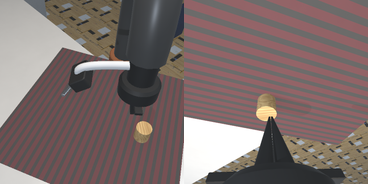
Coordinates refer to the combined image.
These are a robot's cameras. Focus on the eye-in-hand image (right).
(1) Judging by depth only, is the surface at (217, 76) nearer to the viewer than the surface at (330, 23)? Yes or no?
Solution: No
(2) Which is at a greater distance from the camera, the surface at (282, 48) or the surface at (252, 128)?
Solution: The surface at (252, 128)
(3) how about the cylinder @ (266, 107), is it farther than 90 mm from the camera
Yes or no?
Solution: Yes
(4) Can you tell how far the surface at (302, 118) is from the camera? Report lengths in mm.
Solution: 241 mm
